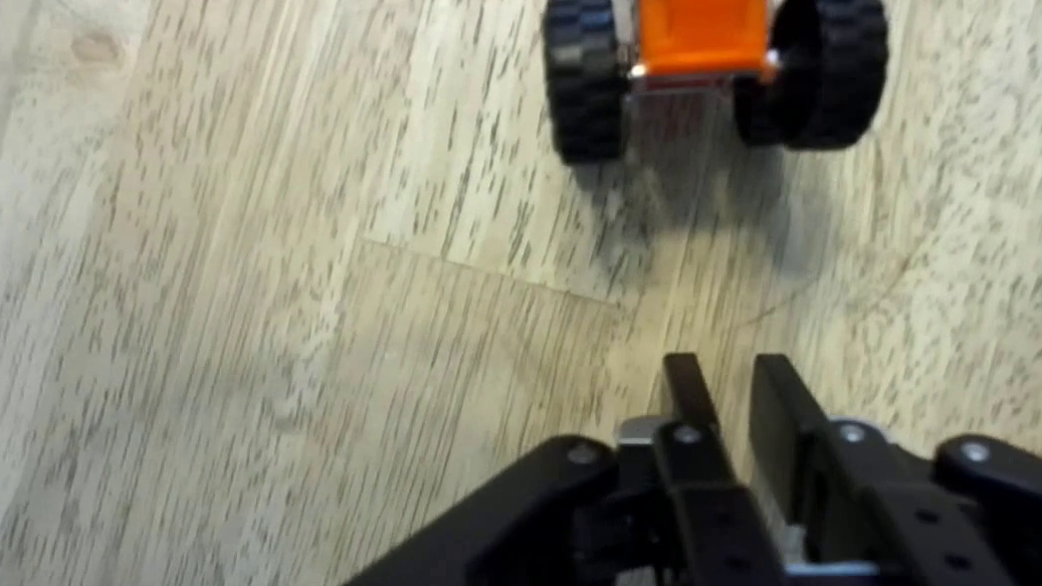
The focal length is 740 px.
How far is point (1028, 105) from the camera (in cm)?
17.1
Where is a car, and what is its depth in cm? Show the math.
Position in the image: (677, 32)
Edges: (543, 59), (886, 39)
Size in the image = √((886 − 543)² + (59 − 39)²) = 344 px
Physical size ≈ 5.6 cm
Depth = focal length × physical size ÷ size in the image = 740 × 5.6 ÷ 344 = 12.0 cm
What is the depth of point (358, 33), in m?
0.175
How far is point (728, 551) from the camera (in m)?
0.090
